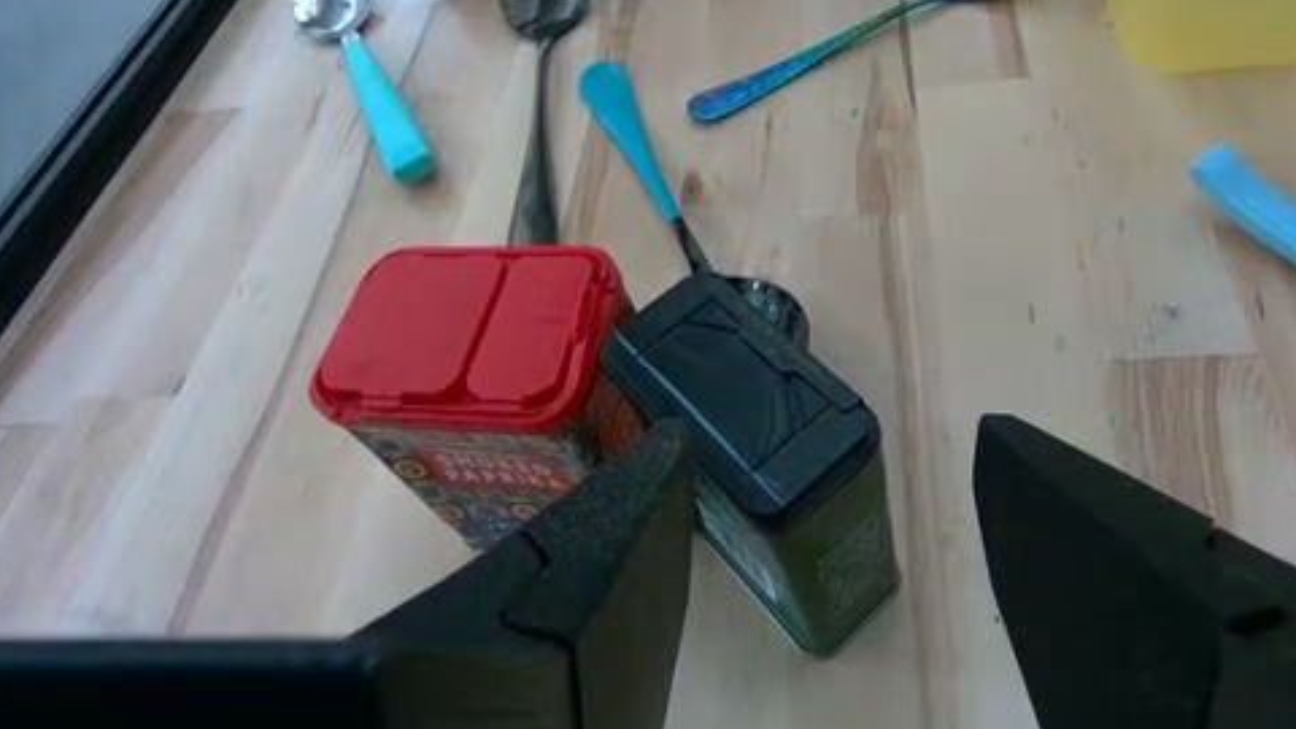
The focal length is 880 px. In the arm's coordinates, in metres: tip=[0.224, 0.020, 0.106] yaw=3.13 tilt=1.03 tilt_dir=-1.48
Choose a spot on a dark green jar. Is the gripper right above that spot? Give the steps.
Dark green jar: at (776, 468)
Where the gripper would land: (894, 703)
Error right in the image: about -0.014 m
Error up in the image: about 0.021 m
Image right, in the arm's axes = (cos(yaw), sin(yaw)) = (cos(3.13), sin(3.13)) = (-1.000, 0.012)
Image up, in the arm's axes = (-sin(yaw), cos(yaw)) = (-0.012, -1.000)
Move = error right * image right + error up * image up = -0.014 * (-1.000, 0.012) + 0.021 * (-0.012, -1.000) = (0.014, -0.021) m
New position = tip + move = (0.224, 0.020) + (0.014, -0.021) = (0.238, -0.001) m
Length of the move = sqrt(0.014^2 + (-0.021)^2) = 0.025 m
Lined up (within 0.02 m)? 0.025 >= 0.02, so no
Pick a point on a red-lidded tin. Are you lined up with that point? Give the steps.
Red-lidded tin: at (484, 390)
Where the gripper would land: (894, 703)
Error right in the image: about -0.075 m
Error up in the image: about 0.044 m
Image right, in the arm's axes = (cos(yaw), sin(yaw)) = (cos(3.13), sin(3.13)) = (-1.000, 0.012)
Image up, in the arm's axes = (-sin(yaw), cos(yaw)) = (-0.012, -1.000)
Move = error right * image right + error up * image up = -0.075 * (-1.000, 0.012) + 0.044 * (-0.012, -1.000) = (0.074, -0.045) m
New position = tip + move = (0.224, 0.020) + (0.074, -0.045) = (0.298, -0.025) m
Length of the move = sqrt(0.074^2 + (-0.045)^2) = 0.087 m
Lined up (within 0.02 m)? 0.087 >= 0.02, so no
